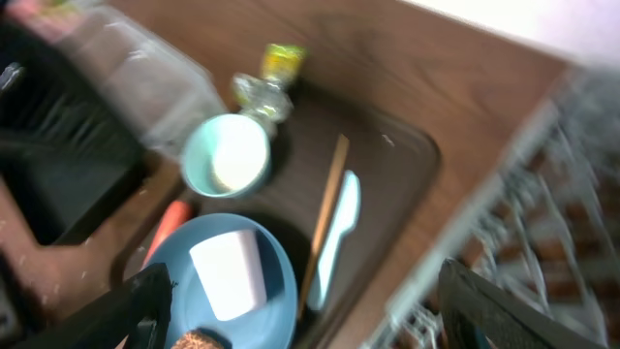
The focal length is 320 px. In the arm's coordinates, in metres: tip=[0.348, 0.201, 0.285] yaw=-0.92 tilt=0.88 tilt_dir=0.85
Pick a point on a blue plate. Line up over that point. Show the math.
Blue plate: pixel (262, 330)
Going straight down, the gripper lands at: (366, 309)
Error right in the picture ≈ -0.122 m
Error up in the picture ≈ -0.023 m
Picture right, in the arm's axes = (cos(yaw), sin(yaw)) = (cos(-0.92), sin(-0.92)) = (0.606, -0.796)
Picture up, in the arm's axes = (-sin(yaw), cos(yaw)) = (0.796, 0.606)
Move = error right × picture right + error up × picture up = -0.122 × (0.606, -0.796) + (-0.023) × (0.796, 0.606) = (-0.092, 0.083) m
New position = tip + move = (0.348, 0.201) + (-0.092, 0.083) = (0.256, 0.284) m
Distance to move = √((-0.092)² + 0.083²) = 0.124 m
Lined up already (within 0.02 m)? 0.124 ≥ 0.02, so no
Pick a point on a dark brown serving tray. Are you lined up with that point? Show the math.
Dark brown serving tray: pixel (392, 160)
Going straight down, the gripper lands at: (366, 309)
Error right in the picture ≈ 0.047 m
Error up in the picture ≈ 0.182 m
Picture right, in the arm's axes = (cos(yaw), sin(yaw)) = (cos(-0.92), sin(-0.92)) = (0.606, -0.796)
Picture up, in the arm's axes = (-sin(yaw), cos(yaw)) = (0.796, 0.606)
Move = error right × picture right + error up × picture up = 0.047 × (0.606, -0.796) + 0.182 × (0.796, 0.606) = (0.173, 0.073) m
New position = tip + move = (0.348, 0.201) + (0.173, 0.073) = (0.521, 0.274) m
Distance to move = √(0.173² + 0.073²) = 0.188 m
Lined up (within 0.02 m)? 0.188 ≥ 0.02, so no
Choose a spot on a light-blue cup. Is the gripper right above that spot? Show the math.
Light-blue cup: pixel (227, 151)
Going straight down, the gripper lands at: (366, 309)
Error right in the picture ≈ -0.189 m
Error up in the picture ≈ 0.214 m
Picture right, in the arm's axes = (cos(yaw), sin(yaw)) = (cos(-0.92), sin(-0.92)) = (0.606, -0.796)
Picture up, in the arm's axes = (-sin(yaw), cos(yaw)) = (0.796, 0.606)
Move = error right × picture right + error up × picture up = -0.189 × (0.606, -0.796) + 0.214 × (0.796, 0.606) = (0.056, 0.280) m
New position = tip + move = (0.348, 0.201) + (0.056, 0.280) = (0.404, 0.481) m
Distance to move = √(0.056² + 0.280²) = 0.286 m
Lined up (within 0.02 m)? 0.286 ≥ 0.02, so no
